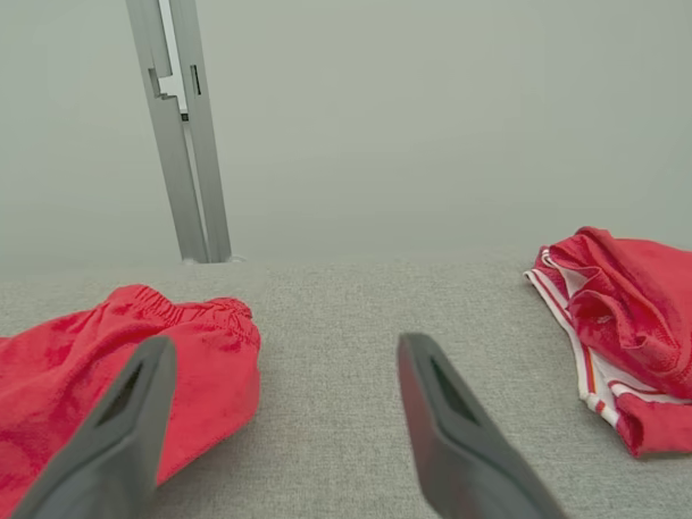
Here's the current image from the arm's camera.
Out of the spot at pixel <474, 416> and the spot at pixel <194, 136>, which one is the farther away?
spot at pixel <194, 136>
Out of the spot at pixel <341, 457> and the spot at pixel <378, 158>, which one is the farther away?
spot at pixel <378, 158>
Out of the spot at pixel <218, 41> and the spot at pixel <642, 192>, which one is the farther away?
spot at pixel <642, 192>
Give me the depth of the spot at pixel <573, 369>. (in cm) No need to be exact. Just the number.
34
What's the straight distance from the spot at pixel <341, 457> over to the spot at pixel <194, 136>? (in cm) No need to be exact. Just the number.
57
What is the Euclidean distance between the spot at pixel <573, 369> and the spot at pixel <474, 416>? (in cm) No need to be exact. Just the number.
27
